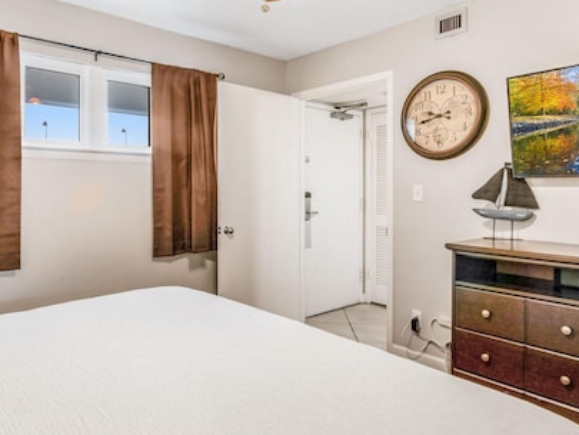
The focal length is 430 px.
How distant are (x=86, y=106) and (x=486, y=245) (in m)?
2.57

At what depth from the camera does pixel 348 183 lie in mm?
4733

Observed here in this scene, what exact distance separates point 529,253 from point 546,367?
513 millimetres

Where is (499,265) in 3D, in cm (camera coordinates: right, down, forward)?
(119, 27, 267)

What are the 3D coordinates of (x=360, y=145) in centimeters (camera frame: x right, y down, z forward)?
(77, -81, 481)

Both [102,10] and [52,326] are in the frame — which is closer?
[52,326]

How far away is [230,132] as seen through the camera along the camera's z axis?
325cm

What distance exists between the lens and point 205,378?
4.03ft

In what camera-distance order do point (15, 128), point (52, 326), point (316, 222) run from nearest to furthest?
point (52, 326), point (15, 128), point (316, 222)

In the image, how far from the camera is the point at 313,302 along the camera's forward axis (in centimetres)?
442

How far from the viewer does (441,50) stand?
9.69 ft

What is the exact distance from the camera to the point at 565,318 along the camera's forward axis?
6.94ft

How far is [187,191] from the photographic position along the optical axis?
3.09 meters

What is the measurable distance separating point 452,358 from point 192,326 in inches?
60.9

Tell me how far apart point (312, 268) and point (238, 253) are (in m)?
1.26

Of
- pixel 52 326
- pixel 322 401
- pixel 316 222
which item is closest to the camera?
pixel 322 401

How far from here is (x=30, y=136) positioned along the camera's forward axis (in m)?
2.43

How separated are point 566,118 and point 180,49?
8.20ft

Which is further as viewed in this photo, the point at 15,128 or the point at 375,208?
the point at 375,208

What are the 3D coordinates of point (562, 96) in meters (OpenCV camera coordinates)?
(1.45, -0.66, 2.46)

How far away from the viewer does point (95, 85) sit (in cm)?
268

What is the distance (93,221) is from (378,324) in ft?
9.25

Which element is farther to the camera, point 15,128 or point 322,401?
point 15,128
